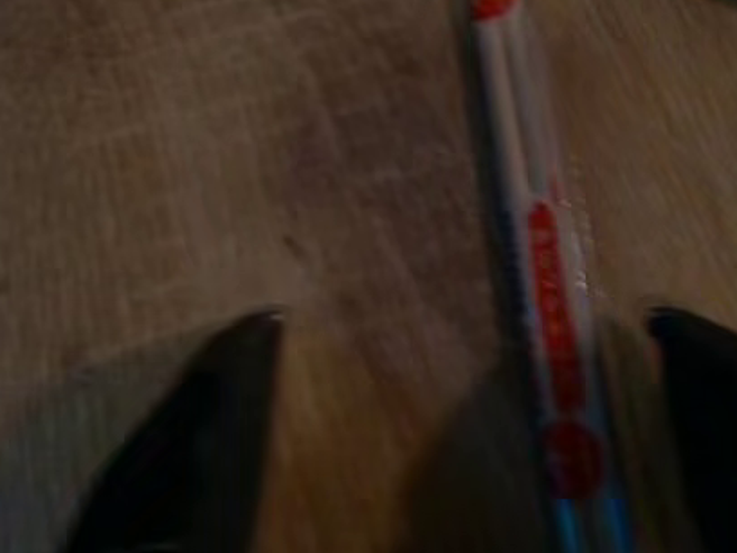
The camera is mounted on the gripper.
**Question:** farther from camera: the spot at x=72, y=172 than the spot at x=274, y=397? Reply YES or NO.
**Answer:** YES

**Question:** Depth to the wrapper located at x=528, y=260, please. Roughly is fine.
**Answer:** Looks like 12 centimetres.

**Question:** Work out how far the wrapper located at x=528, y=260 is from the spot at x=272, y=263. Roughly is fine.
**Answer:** Roughly 4 centimetres.

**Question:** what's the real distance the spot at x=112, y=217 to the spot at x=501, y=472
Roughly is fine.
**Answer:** That's roughly 8 centimetres.

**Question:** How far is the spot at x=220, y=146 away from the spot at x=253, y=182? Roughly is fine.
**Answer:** It comes to 1 centimetre.

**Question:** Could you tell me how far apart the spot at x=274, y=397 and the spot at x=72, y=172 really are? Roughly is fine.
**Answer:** Around 6 centimetres, point to point.

